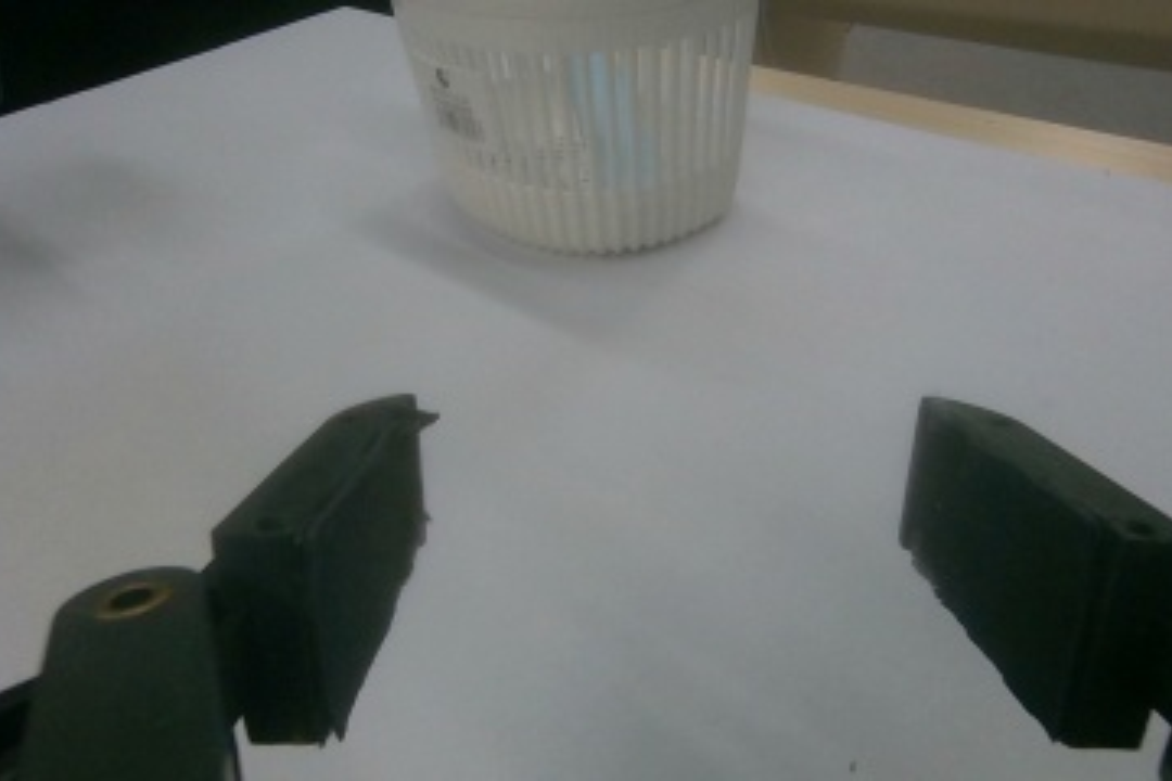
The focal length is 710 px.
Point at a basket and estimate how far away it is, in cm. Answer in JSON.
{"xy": [587, 122], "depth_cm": 26.0}
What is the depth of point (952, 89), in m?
1.782
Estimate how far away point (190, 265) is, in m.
0.320
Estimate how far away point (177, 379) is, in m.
0.259
